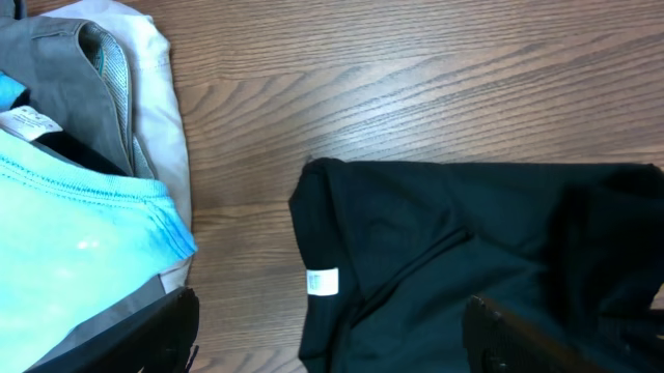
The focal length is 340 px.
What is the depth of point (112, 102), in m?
0.263
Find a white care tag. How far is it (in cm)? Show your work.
Pixel: (322, 279)
Edge pixels: (307, 283), (338, 282)
Size in the image = sqrt((338 - 307)^2 + (283 - 282)^2) = 31 px
Physical size: about 3.1 cm
Distance from the camera = focal length * physical size / size in the image = 340 * 3.1 / 31 = 34.0 cm
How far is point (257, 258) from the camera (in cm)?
35.2
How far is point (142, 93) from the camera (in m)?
0.299
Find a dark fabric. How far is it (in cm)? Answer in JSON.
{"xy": [535, 234], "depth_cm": 34.6}
